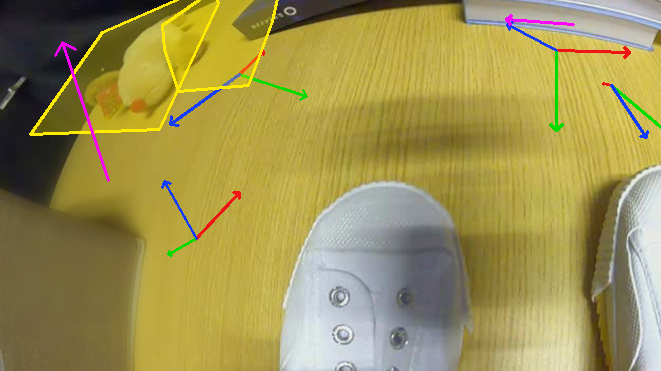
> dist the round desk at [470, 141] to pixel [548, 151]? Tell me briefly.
Just about 4.9 cm.
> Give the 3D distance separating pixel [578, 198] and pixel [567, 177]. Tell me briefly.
That's roughly 1.7 cm.
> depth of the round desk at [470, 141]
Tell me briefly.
20.4 cm, roughly.
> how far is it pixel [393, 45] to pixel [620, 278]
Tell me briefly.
~26.4 cm
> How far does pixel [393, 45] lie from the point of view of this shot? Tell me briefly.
Its depth is about 28.0 cm.
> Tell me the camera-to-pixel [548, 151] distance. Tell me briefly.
18.0 cm, roughly.
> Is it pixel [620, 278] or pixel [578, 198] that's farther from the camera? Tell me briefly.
My answer is pixel [578, 198].
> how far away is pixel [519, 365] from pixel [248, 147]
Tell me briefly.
I'd say 25.9 cm.
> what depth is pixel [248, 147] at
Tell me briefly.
28.3 cm or so.
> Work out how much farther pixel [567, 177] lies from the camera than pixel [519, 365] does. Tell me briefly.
Around 3.5 cm, I think.
